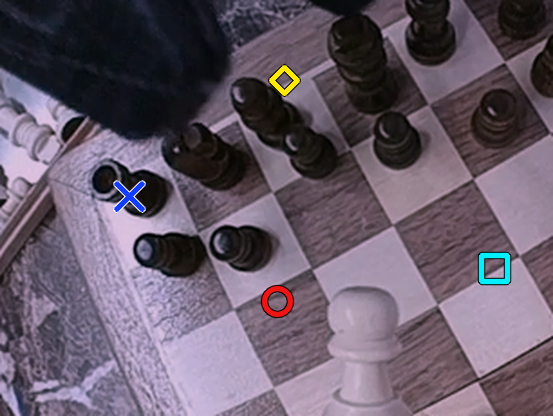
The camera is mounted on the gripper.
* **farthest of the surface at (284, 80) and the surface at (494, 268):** the surface at (284, 80)
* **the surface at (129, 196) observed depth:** 0.211 metres
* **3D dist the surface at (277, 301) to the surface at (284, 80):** 0.078 metres
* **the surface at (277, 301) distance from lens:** 0.208 metres
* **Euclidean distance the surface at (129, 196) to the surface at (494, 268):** 0.124 metres
